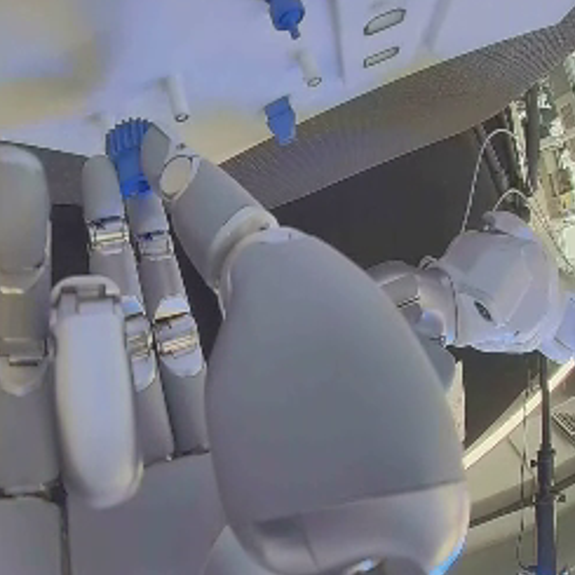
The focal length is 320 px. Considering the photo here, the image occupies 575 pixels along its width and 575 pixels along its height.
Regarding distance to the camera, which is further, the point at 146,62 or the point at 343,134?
the point at 343,134

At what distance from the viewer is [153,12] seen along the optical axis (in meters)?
0.09

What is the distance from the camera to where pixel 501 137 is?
2.147 ft

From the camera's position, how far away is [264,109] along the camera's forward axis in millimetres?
215

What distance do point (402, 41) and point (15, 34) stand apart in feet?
0.65

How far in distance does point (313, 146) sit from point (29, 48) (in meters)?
0.31

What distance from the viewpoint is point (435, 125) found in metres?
0.45

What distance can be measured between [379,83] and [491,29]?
0.10 metres

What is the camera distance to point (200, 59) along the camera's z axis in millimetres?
134

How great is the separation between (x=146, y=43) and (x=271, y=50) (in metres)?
0.07

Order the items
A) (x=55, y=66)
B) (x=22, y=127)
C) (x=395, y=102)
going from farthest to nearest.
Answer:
(x=395, y=102) → (x=22, y=127) → (x=55, y=66)

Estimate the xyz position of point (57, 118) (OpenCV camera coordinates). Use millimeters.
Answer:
(-113, -68, 121)

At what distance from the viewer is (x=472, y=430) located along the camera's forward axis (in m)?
1.22

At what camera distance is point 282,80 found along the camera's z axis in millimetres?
186

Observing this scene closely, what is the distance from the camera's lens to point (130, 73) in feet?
0.39

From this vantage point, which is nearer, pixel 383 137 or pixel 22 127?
pixel 22 127

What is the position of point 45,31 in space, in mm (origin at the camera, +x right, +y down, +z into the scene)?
(-81, -72, 73)

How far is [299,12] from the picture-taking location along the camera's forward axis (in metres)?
0.11

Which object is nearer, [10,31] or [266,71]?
[10,31]

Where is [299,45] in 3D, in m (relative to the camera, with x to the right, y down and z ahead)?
(0.010, -0.105, 0.154)

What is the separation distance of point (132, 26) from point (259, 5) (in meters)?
0.05

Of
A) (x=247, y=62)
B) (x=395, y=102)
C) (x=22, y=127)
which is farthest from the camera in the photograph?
(x=395, y=102)

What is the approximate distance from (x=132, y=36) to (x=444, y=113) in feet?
1.44
